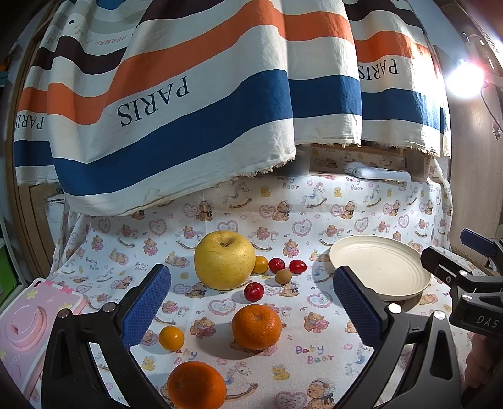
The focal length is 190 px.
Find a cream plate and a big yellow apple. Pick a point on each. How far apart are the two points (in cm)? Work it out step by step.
Cream plate: at (386, 266), depth ~ 27.0 cm
Big yellow apple: at (224, 257), depth ~ 23.5 cm
Difference in the image plane ~ 27.8 cm
Depth difference = 27.0 - 23.5 = 3.5 cm
Straight-line distance = sqrt(difference in the image plane**2 + depth difference**2) = sqrt(27.8**2 + 3.5**2) = 28.0 cm
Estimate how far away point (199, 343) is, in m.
0.168
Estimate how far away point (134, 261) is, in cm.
31.6
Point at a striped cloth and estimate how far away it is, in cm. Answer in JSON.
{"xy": [147, 103], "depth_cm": 23.3}
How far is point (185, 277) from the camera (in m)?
0.287
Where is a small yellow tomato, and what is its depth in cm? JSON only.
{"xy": [172, 338], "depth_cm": 14.9}
